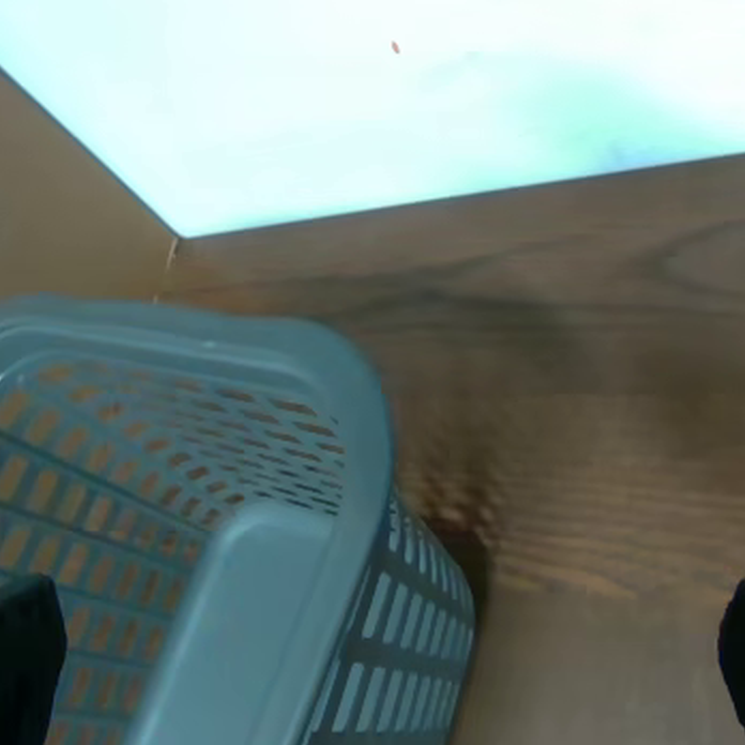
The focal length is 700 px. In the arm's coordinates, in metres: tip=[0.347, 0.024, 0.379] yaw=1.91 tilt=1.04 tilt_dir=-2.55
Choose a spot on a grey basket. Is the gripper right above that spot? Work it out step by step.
Grey basket: pixel (127, 497)
Spot straight below the gripper: (638, 740)
Gap right in the image ≈ -0.305 m
Gap up in the image ≈ 0.147 m
Image right, in the arm's axes = (cos(yaw), sin(yaw)) = (cos(1.91), sin(1.91)) = (-0.333, 0.943)
Image up, in the arm's axes = (-sin(yaw), cos(yaw)) = (-0.943, -0.333)
Move = gap right × image right + gap up × image up = -0.305 × (-0.333, 0.943) + 0.147 × (-0.943, -0.333) = (-0.037, -0.337) m
Target = tip + move = (0.347, 0.024) + (-0.037, -0.337) = (0.310, -0.313) m
Length of the move = √((-0.037)² + (-0.337)²) = 0.339 m
Lined up (within 0.02 m)? 0.339 ≥ 0.02, so no
